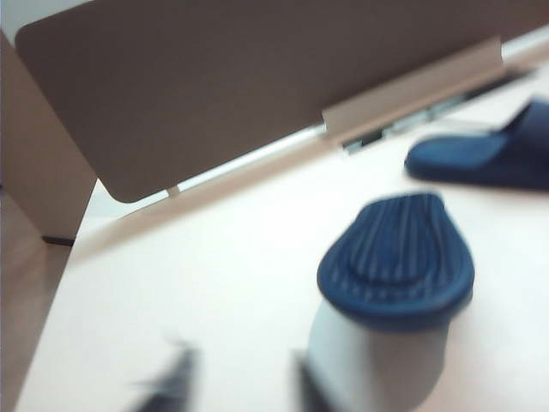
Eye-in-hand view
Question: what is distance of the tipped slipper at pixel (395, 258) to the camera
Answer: 28 cm

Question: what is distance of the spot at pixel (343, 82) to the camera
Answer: 72 cm

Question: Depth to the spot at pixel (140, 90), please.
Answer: 63 cm

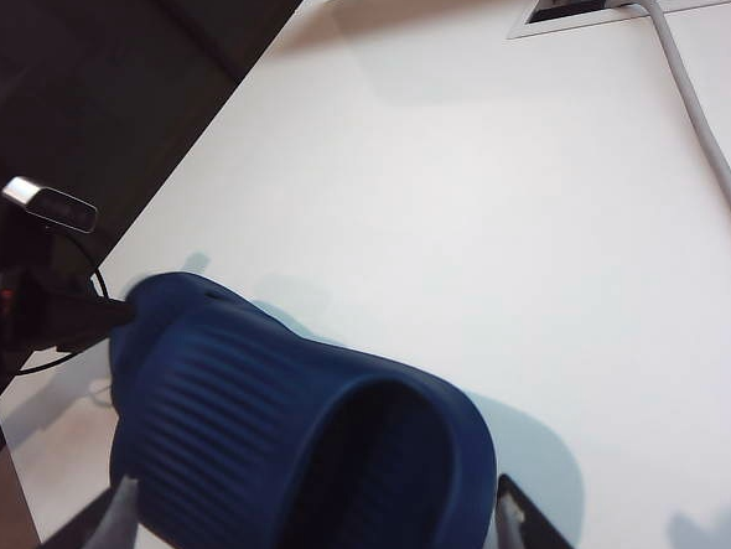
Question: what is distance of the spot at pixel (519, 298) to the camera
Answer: 32 cm

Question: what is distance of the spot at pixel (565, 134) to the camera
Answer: 37 cm

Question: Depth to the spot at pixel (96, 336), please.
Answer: 44 cm

